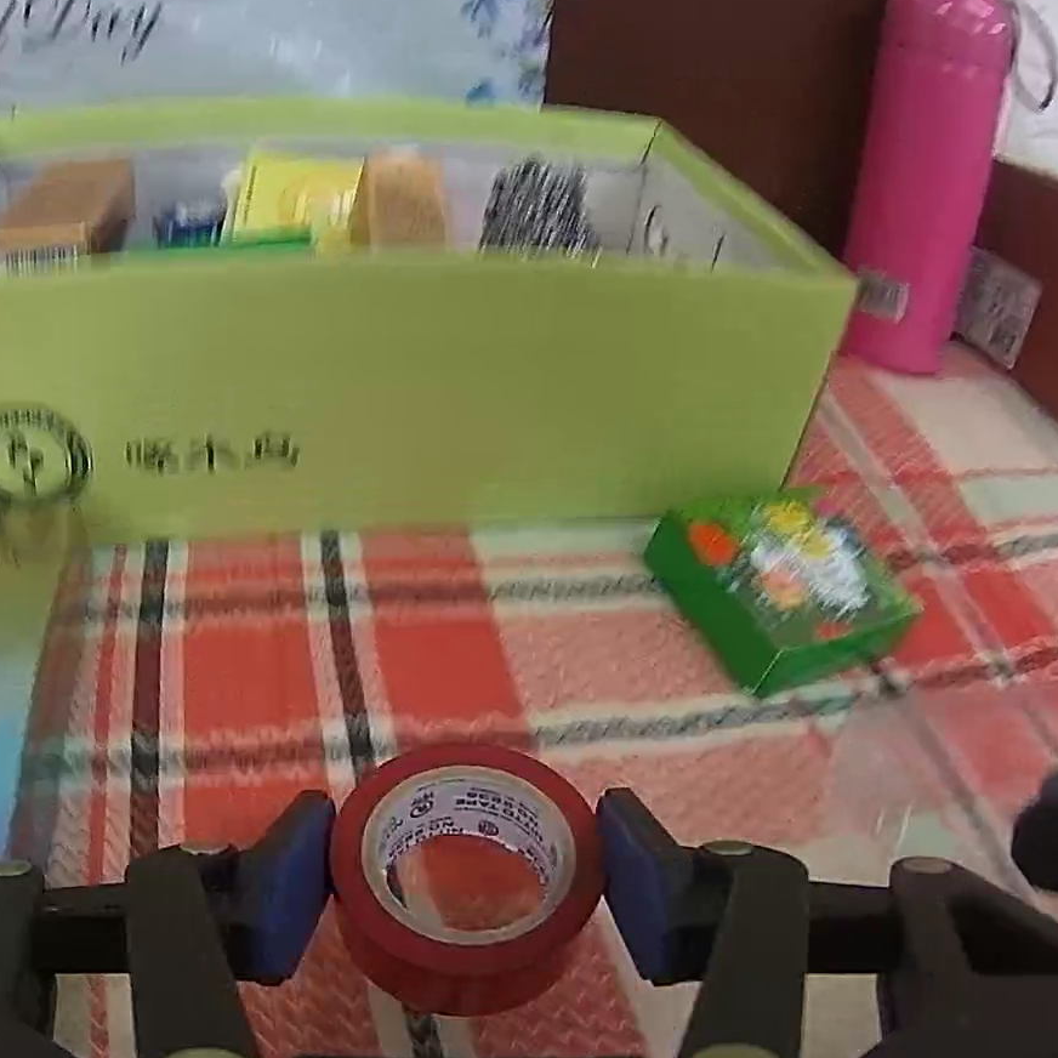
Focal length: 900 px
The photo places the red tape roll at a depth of 14.4 centimeters.
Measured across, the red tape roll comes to 4.0 centimeters.
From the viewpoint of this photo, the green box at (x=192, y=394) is 21.4 centimeters away.
